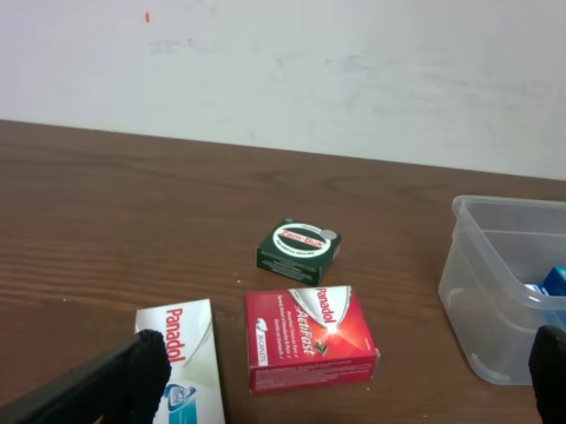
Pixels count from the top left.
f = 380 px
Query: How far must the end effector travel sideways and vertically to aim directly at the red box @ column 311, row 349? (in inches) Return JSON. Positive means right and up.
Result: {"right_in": -0.8, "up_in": -5.0}
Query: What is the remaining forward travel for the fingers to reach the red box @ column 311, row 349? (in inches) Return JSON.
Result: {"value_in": 4.8}
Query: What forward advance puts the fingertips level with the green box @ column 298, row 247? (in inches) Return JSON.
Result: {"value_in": 9.4}
